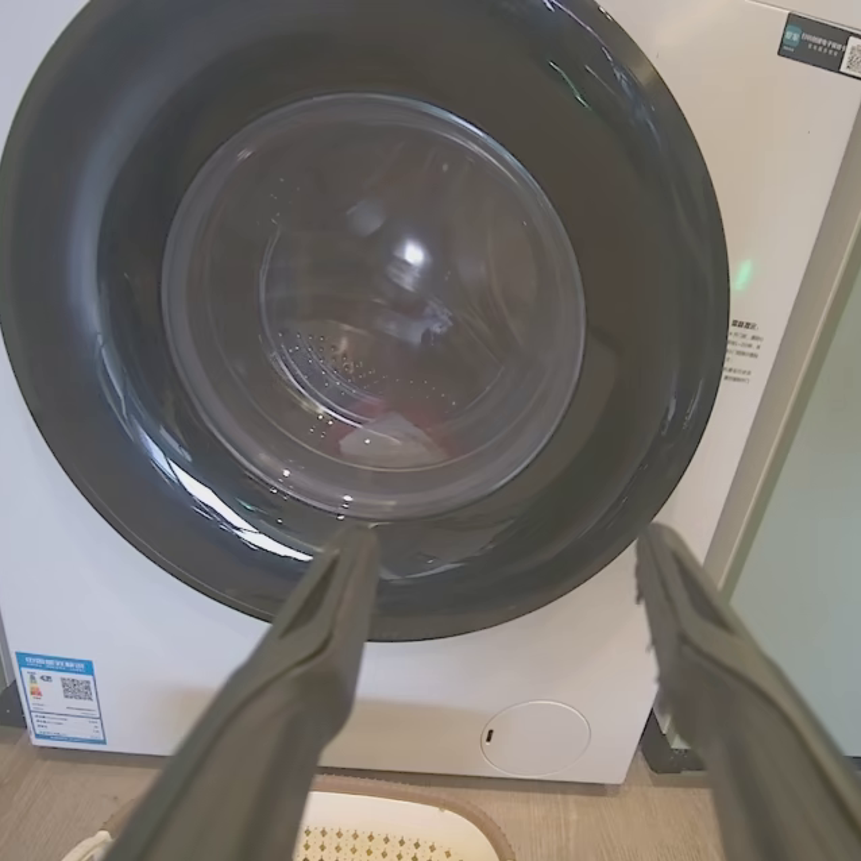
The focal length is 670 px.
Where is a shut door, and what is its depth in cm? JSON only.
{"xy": [69, 339], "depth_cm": 44.6}
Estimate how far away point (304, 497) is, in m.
0.543
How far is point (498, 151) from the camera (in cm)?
43.7
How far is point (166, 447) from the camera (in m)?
0.496
